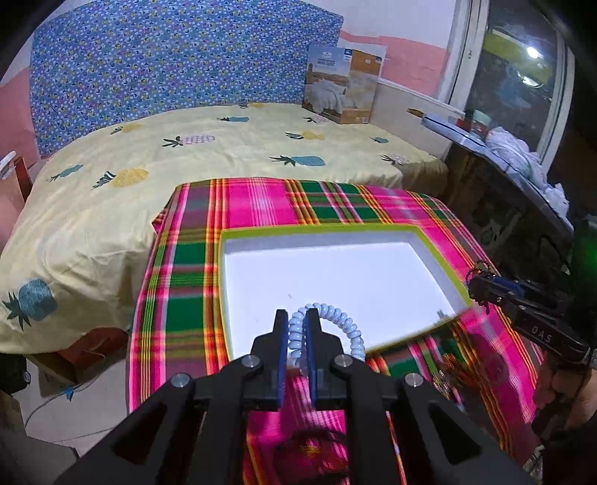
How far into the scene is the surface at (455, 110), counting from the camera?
That's 34.0 inches.
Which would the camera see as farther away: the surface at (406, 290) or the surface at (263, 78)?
I think the surface at (263, 78).
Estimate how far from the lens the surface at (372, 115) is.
Looks like 51.1 inches.
